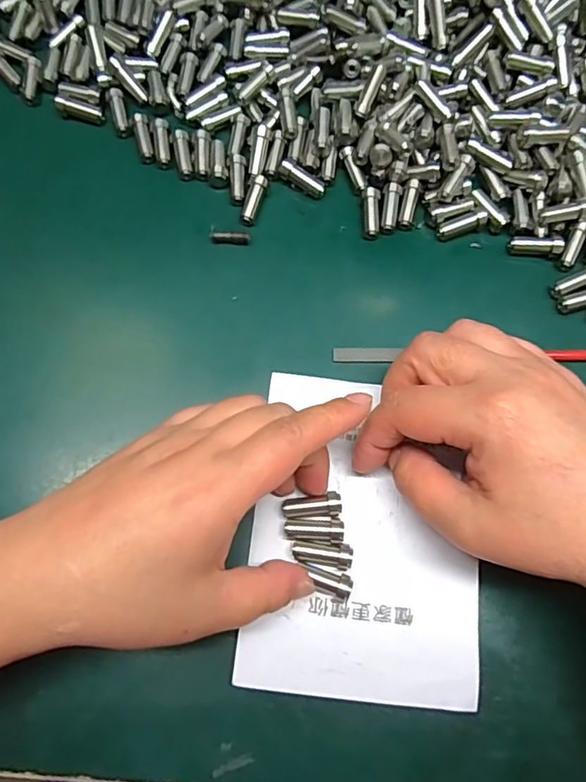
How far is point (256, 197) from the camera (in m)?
0.29
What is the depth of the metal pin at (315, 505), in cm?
24.6
